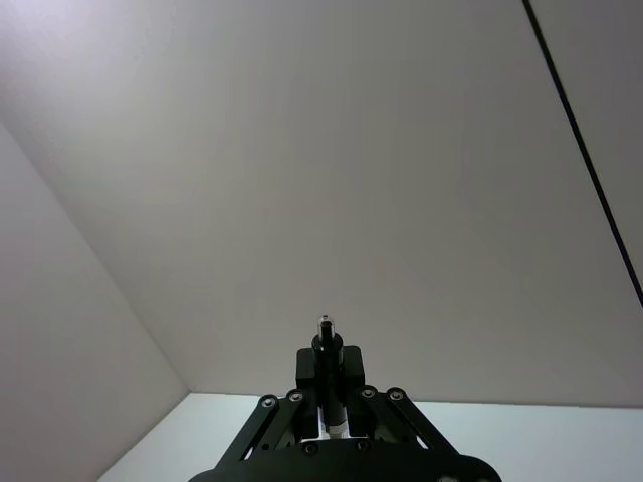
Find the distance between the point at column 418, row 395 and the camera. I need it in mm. 573
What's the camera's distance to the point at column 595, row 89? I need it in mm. 291
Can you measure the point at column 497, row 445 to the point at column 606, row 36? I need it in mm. 407
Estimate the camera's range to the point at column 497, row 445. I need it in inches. 17.3
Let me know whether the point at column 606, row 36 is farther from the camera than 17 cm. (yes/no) Yes
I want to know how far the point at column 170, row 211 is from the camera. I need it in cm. 65.4
